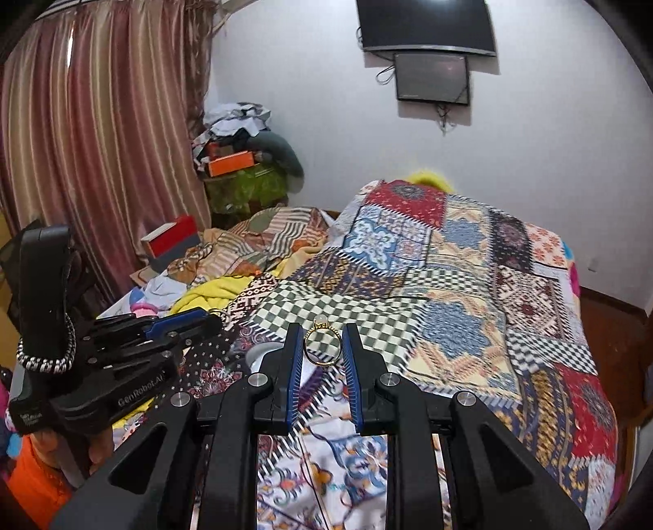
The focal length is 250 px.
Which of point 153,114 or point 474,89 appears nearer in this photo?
point 474,89

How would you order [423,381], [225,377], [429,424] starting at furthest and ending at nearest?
1. [225,377]
2. [423,381]
3. [429,424]

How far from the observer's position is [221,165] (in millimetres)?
1350

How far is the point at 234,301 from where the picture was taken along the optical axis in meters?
0.450

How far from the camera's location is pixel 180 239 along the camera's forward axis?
1.067 m

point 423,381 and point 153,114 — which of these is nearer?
point 423,381

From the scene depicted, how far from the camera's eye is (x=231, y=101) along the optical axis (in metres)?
1.637

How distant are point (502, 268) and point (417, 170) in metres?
0.981

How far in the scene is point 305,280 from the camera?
21.78 inches

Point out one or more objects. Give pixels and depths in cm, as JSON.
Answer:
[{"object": "red box", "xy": [173, 241], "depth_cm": 103.7}, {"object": "pale bead", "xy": [321, 319], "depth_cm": 37.6}]

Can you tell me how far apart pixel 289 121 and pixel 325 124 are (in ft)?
0.952

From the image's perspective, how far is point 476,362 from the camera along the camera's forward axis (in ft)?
0.923

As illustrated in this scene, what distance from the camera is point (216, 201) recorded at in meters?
1.627

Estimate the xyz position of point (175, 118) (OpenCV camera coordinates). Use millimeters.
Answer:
(-1061, -1056, 1341)

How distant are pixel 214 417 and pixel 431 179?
1.513 meters

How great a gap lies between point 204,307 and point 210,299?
2.4 cm

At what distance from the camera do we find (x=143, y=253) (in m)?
1.393

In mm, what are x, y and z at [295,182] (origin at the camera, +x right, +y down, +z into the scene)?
(-229, -614, 1796)
